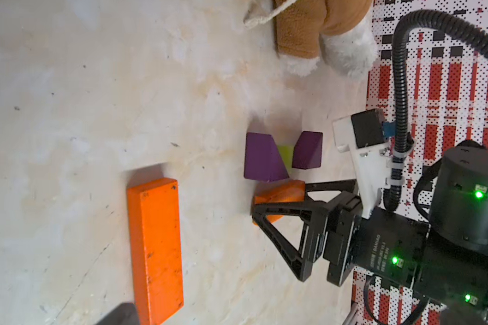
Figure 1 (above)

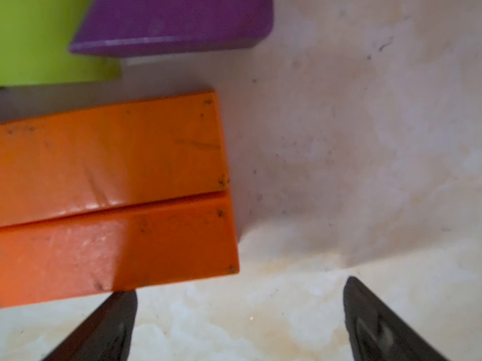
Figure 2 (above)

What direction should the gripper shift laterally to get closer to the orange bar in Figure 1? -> Left.
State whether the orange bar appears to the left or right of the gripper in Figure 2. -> Left.
